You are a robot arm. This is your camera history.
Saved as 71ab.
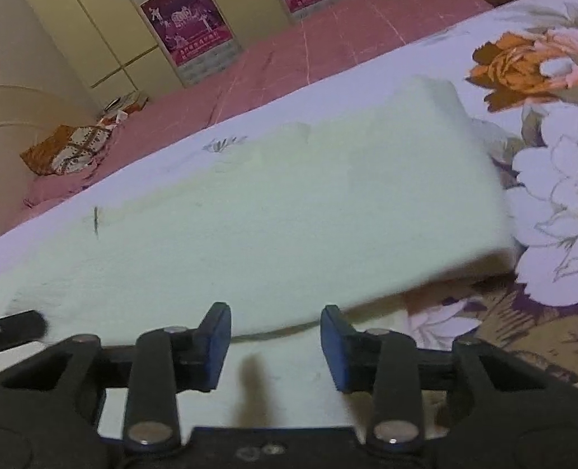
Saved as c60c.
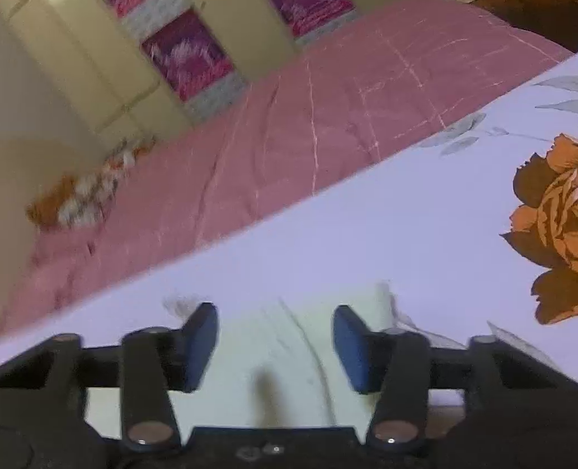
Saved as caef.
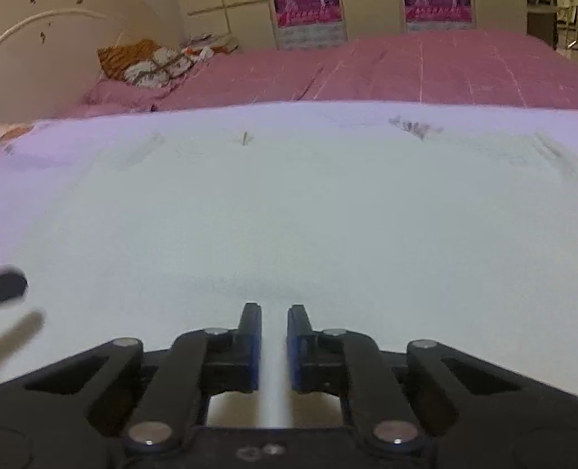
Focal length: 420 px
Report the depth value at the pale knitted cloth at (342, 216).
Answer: 26 centimetres
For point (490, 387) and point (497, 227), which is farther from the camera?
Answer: Point (497, 227)
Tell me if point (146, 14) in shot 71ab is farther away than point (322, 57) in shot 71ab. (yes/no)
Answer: Yes
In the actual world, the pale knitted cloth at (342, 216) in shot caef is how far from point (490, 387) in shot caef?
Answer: 19 centimetres
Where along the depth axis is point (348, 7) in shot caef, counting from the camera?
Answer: 213 centimetres
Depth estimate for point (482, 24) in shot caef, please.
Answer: 199 centimetres
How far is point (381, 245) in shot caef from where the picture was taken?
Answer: 23 centimetres
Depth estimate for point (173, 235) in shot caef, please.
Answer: 27 centimetres
